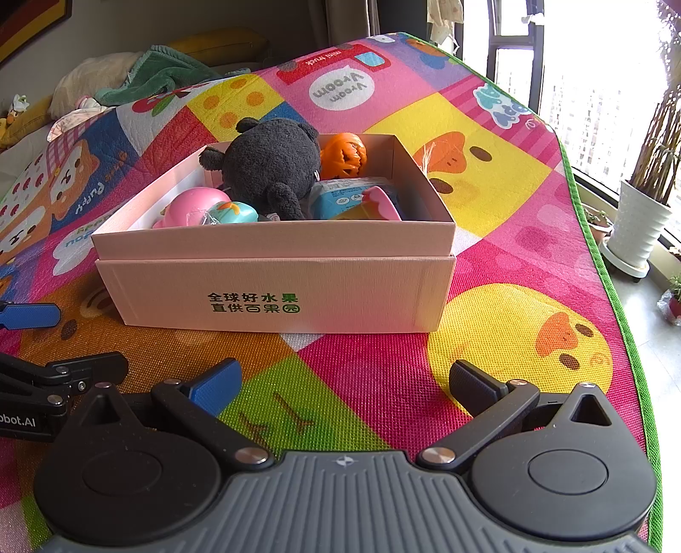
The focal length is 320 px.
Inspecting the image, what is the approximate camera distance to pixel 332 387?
0.150m

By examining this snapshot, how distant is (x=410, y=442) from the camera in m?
0.126

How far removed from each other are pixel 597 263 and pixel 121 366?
1.224 feet

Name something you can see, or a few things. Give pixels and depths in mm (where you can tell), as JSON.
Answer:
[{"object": "blue packet", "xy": [340, 195], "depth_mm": 217}, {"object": "white plant pot", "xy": [638, 229]}, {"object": "pink-rimmed cup", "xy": [379, 204], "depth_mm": 148}, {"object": "play mat", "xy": [489, 332], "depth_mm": 176}, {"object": "pink cardboard box", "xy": [276, 293], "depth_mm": 156}, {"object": "teal toy", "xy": [232, 212], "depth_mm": 182}]

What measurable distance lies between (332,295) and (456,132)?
13.17 inches

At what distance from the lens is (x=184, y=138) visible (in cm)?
34.6

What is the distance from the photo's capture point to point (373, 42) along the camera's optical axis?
15.87 inches

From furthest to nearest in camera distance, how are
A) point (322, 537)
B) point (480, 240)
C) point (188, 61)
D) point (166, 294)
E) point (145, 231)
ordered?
point (188, 61) → point (480, 240) → point (166, 294) → point (145, 231) → point (322, 537)

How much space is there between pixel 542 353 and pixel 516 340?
0.063 feet

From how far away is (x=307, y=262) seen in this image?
0.144m

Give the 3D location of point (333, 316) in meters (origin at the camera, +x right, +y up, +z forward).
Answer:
(-0.006, -0.014, 0.166)

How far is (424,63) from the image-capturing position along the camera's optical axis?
39.8 centimetres

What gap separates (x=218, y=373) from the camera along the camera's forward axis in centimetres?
11.1

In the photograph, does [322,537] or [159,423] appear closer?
[322,537]

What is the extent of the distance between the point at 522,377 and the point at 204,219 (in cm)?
20.6

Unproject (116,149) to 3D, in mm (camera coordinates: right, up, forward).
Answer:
(-346, 212, 355)

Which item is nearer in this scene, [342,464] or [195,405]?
[342,464]

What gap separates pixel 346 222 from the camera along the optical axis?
0.438 ft
